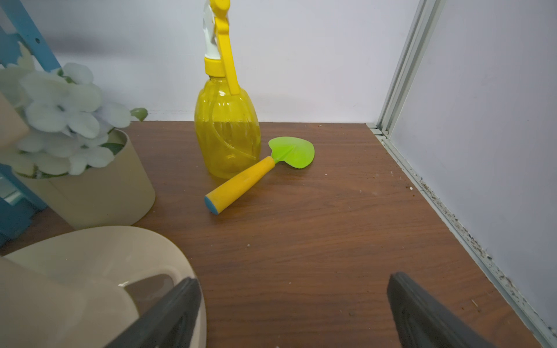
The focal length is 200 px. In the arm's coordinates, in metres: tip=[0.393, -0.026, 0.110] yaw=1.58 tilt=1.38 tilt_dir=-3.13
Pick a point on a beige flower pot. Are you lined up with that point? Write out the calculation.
Beige flower pot: at (90, 193)
Where the gripper would land if lowered vertically: (288, 347)
Gap right in the image ≈ -0.182 m
Gap up in the image ≈ 0.088 m
Image right, in the arm's axes = (cos(yaw), sin(yaw)) = (cos(1.58), sin(1.58)) = (-0.009, 1.000)
Image up, in the arm's axes = (-sin(yaw), cos(yaw)) = (-1.000, -0.009)
Move = gap right × image right + gap up × image up = -0.182 × (-0.009, 1.000) + 0.088 × (-1.000, -0.009) = (-0.086, -0.183) m
New position = tip + move = (0.393, -0.026) + (-0.086, -0.183) = (0.307, -0.209) m
Length of the move = √((-0.086)² + (-0.183)²) = 0.202 m
Lined up (within 0.02 m)? 0.202 ≥ 0.02, so no
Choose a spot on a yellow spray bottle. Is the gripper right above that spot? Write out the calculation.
Yellow spray bottle: at (227, 132)
Where the gripper would land if lowered vertically: (288, 347)
Gap right in the image ≈ -0.072 m
Gap up in the image ≈ 0.173 m
Image right, in the arm's axes = (cos(yaw), sin(yaw)) = (cos(1.58), sin(1.58)) = (-0.009, 1.000)
Image up, in the arm's axes = (-sin(yaw), cos(yaw)) = (-1.000, -0.009)
Move = gap right × image right + gap up × image up = -0.072 × (-0.009, 1.000) + 0.173 × (-1.000, -0.009) = (-0.172, -0.074) m
New position = tip + move = (0.393, -0.026) + (-0.172, -0.074) = (0.221, -0.100) m
Length of the move = √((-0.172)² + (-0.074)²) = 0.187 m
Lined up (within 0.02 m)? 0.187 ≥ 0.02, so no
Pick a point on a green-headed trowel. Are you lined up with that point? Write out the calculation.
Green-headed trowel: at (241, 183)
Where the gripper would land if lowered vertically: (288, 347)
Gap right in the image ≈ -0.058 m
Gap up in the image ≈ 0.146 m
Image right, in the arm's axes = (cos(yaw), sin(yaw)) = (cos(1.58), sin(1.58)) = (-0.009, 1.000)
Image up, in the arm's axes = (-sin(yaw), cos(yaw)) = (-1.000, -0.009)
Move = gap right × image right + gap up × image up = -0.058 × (-0.009, 1.000) + 0.146 × (-1.000, -0.009) = (-0.145, -0.059) m
New position = tip + move = (0.393, -0.026) + (-0.145, -0.059) = (0.248, -0.085) m
Length of the move = √((-0.145)² + (-0.059)²) = 0.157 m
Lined up (within 0.02 m)? 0.157 ≥ 0.02, so no
